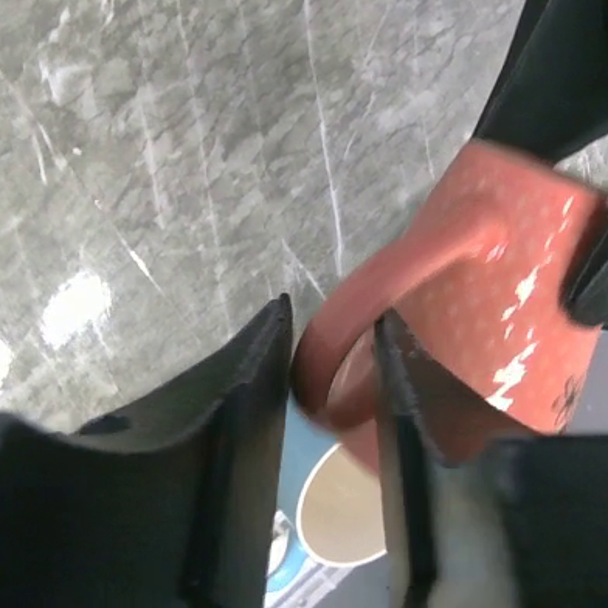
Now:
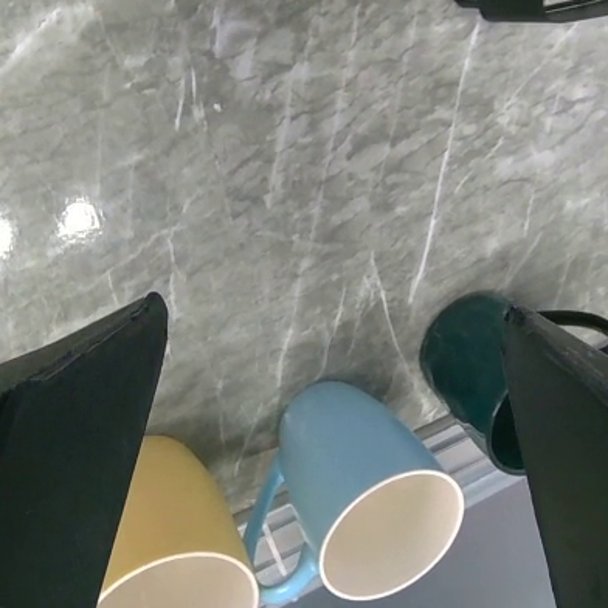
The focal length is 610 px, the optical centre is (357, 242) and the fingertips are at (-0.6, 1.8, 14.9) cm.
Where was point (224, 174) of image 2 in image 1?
[107, 210]
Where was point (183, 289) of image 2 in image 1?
[109, 328]
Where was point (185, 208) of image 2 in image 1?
[82, 253]
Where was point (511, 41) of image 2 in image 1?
[346, 0]
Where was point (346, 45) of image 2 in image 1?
[182, 55]
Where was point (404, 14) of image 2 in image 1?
[228, 9]
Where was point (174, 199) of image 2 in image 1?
[68, 248]
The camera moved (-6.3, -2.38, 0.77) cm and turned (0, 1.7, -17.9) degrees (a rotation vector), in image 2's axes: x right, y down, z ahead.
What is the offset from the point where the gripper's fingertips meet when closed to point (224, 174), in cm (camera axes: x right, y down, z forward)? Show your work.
Same point in image 1: (107, 210)
Lens distortion: small
Without the rotation = (107, 210) rotated by (0, -1.7, 17.9) degrees = (108, 131)
Disparity in x = 108 - 224 = -116 px
Pixels from centre = 108 - 357 = -249 px
Depth = (focal length * move right - pixels from centre * move ahead) / disparity = (610 * (-6.3) - (-249) * 0.77) / (-116) = (-3843 - (-191.73)) / (-116) = -3651.27 / (-116) = 31.5 cm
Right of the camera = (x - centre x) * depth / focal length = (224 - 357) * 31.5 / 610 = -6.9 cm
Down from the camera = (y - centre y) * depth / focal length = (174 - 242) * 31.5 / 610 = -3.5 cm
From the fingertips = (right, down, depth) - fingertips = (-6.9, -3.5, 31.5) - (-0.6, 1.8, 14.9) = (-6.3, -5.3, 16.6) cm
Would closing now pinch that exact spot? no
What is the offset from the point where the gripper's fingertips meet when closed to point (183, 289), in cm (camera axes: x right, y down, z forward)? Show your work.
Same point in image 1: (109, 328)
Lens distortion: small
Without the rotation = (109, 328) rotated by (0, -1.7, 17.9) degrees = (73, 245)
Disparity in x = 73 - 183 = -110 px
Pixels from centre = 73 - 357 = -284 px
Depth = (focal length * move right - pixels from centre * move ahead) / disparity = (610 * (-6.3) - (-284) * 0.77) / (-110) = (-3843 - (-218.68)) / (-110) = -3624.32 / (-110) = 32.9 cm
Right of the camera = (x - centre x) * depth / focal length = (183 - 357) * 32.9 / 610 = -9.4 cm
Down from the camera = (y - centre y) * depth / focal length = (289 - 242) * 32.9 / 610 = 2.5 cm
From the fingertips = (right, down, depth) - fingertips = (-9.4, 2.5, 32.9) - (-0.6, 1.8, 14.9) = (-8.8, 0.7, 18.0) cm
Would closing now pinch that exact spot? no
